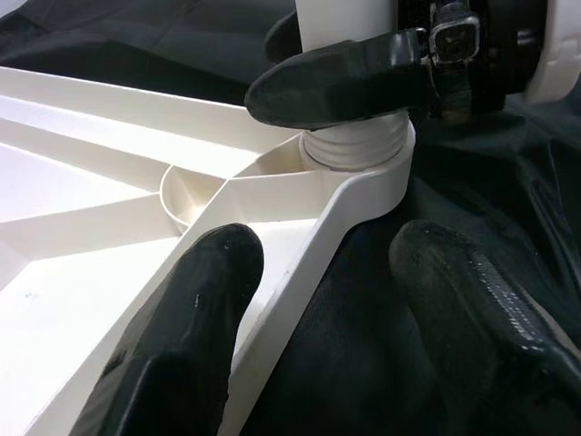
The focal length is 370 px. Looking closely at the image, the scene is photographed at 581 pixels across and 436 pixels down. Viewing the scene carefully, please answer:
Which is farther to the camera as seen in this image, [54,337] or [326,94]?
[54,337]

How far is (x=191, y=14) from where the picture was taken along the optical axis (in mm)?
355

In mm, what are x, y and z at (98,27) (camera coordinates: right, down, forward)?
(-188, -182, 353)

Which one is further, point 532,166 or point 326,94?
point 532,166

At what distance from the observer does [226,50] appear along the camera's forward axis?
11.91 inches

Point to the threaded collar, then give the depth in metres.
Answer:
(351, 146), 0.148 metres

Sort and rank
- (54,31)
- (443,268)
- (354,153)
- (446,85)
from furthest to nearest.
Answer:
(54,31), (354,153), (446,85), (443,268)

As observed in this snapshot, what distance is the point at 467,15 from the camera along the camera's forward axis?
0.328 feet

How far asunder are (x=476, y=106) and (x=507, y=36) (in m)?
0.021

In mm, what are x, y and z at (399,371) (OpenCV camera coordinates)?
(40, 59, 142)

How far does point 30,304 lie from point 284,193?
13.9cm

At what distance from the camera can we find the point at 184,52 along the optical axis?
310mm

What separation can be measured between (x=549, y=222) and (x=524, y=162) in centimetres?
3.6

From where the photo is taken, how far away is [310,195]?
0.543ft

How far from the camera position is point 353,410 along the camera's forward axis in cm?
13.7

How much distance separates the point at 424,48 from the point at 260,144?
0.116 meters

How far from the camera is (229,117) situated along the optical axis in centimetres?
20.7

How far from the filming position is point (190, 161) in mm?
219
